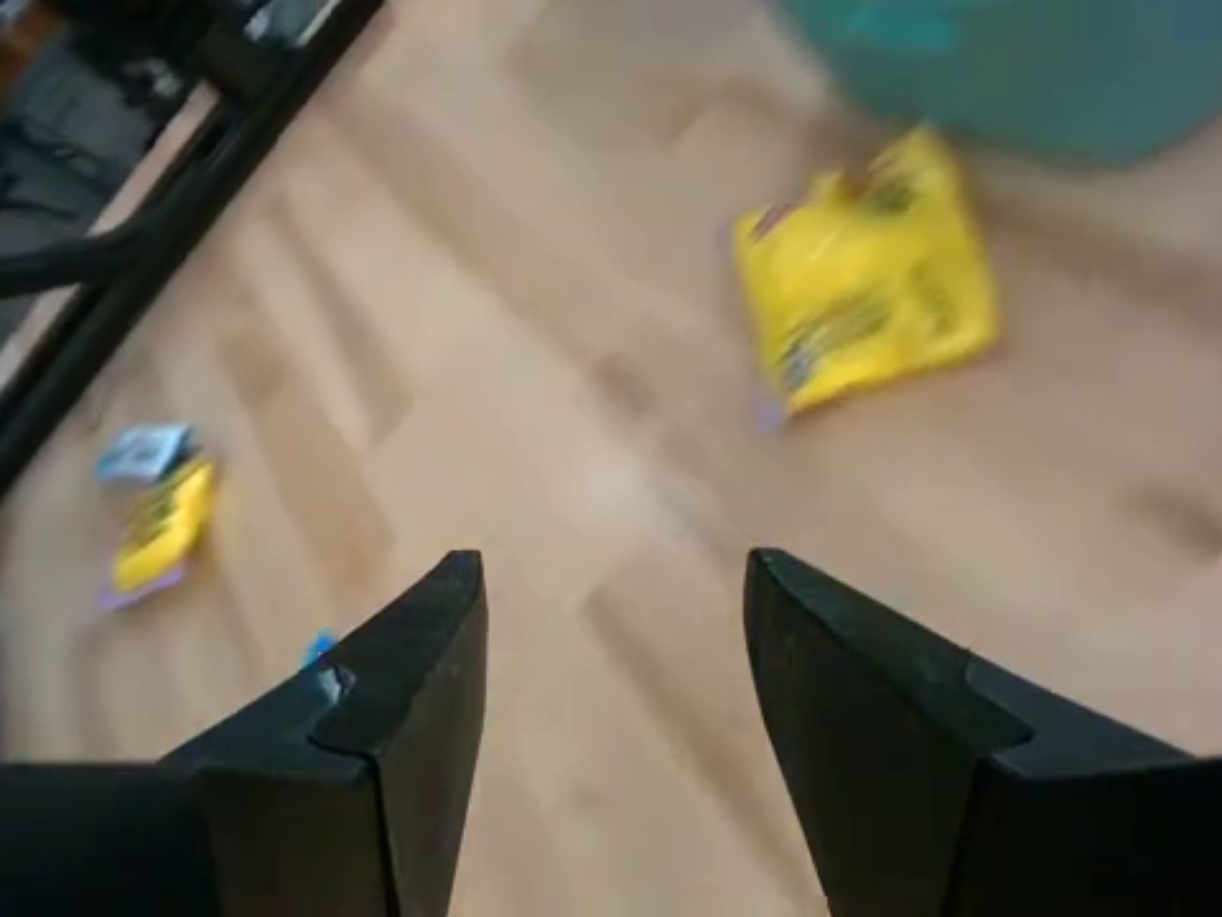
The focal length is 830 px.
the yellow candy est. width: 67 millimeters
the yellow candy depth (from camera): 227 millimeters
